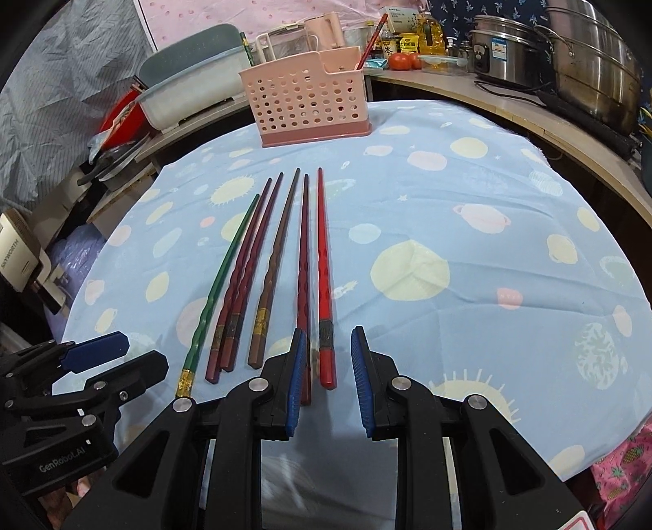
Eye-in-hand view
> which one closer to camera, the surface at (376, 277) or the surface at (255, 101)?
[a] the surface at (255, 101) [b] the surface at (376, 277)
[b] the surface at (376, 277)
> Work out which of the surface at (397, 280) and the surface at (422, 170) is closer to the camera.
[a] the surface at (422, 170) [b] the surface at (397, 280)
[b] the surface at (397, 280)
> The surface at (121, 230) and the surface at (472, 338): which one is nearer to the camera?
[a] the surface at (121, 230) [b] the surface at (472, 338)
[b] the surface at (472, 338)
